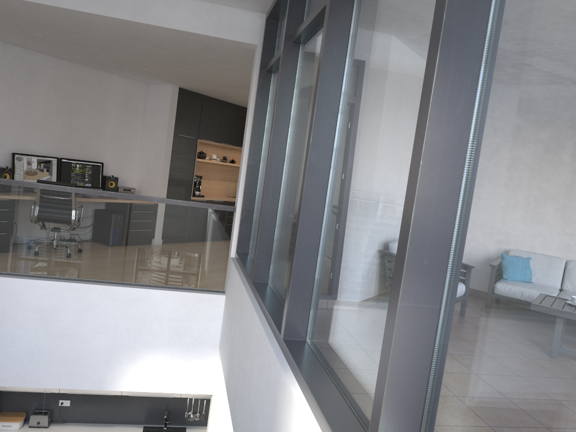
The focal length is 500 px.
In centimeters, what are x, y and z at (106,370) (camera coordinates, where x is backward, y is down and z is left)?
(-490, 152, 178)

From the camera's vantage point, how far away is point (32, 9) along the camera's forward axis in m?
4.69

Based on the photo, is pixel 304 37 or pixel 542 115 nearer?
pixel 542 115

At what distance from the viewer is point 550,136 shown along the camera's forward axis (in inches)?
39.9

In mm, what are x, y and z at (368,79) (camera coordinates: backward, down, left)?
(-2124, -581, -344)

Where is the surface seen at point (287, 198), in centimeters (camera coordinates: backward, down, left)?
(-348, -12, 1)

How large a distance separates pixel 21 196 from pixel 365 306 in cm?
399

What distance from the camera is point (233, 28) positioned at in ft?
15.7

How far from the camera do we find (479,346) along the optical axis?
1163 millimetres

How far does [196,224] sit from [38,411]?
429cm

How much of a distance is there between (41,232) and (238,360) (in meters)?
2.42

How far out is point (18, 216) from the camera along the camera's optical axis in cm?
468

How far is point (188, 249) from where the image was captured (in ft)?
16.5

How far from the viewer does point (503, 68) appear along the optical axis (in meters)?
1.20

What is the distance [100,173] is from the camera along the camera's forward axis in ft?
25.8

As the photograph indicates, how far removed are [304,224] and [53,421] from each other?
256 inches

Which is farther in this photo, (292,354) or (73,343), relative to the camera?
(73,343)

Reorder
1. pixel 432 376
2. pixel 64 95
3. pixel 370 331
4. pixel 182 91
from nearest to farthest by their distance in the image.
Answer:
pixel 432 376, pixel 370 331, pixel 64 95, pixel 182 91

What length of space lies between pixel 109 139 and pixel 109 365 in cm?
436

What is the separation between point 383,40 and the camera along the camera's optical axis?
78.7 inches

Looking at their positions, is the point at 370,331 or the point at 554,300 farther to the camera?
the point at 370,331

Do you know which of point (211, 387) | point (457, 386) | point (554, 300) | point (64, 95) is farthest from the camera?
point (64, 95)

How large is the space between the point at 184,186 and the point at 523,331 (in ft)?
26.9
